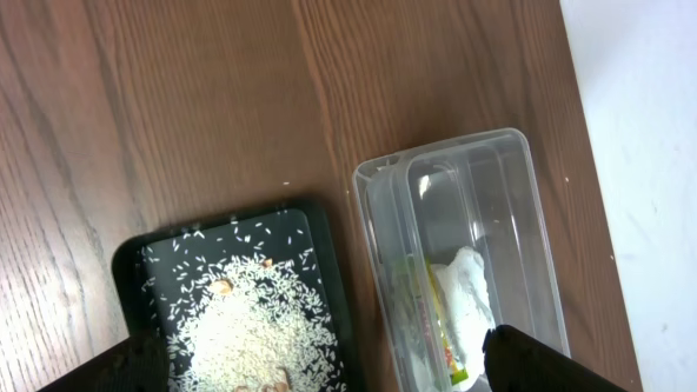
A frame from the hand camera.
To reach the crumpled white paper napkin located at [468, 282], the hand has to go right.
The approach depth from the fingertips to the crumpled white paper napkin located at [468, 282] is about 0.271m.
